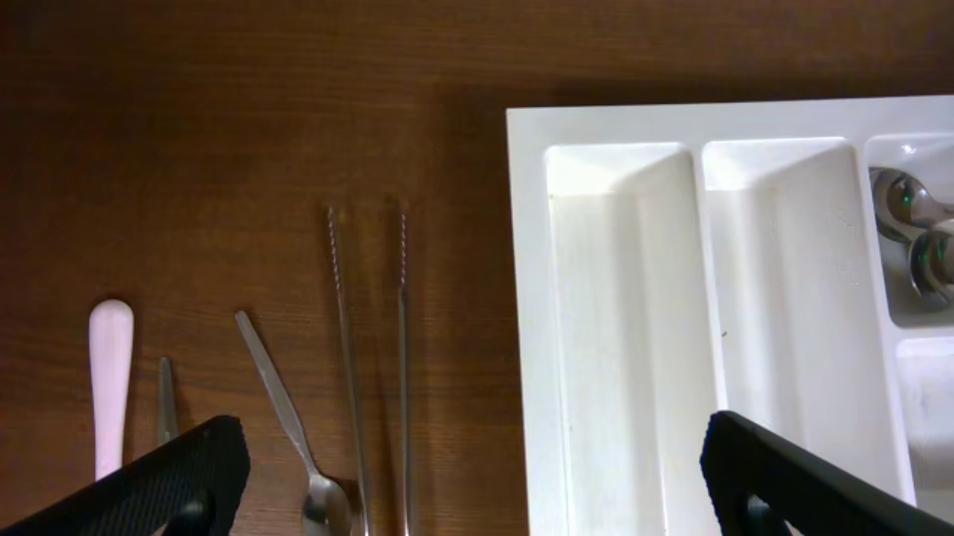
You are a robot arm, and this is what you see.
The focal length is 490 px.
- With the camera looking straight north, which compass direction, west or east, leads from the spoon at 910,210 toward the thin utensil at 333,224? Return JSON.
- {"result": "west"}
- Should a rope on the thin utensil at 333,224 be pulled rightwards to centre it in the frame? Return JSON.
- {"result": "yes"}
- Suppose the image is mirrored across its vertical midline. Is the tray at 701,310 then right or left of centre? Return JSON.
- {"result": "left"}
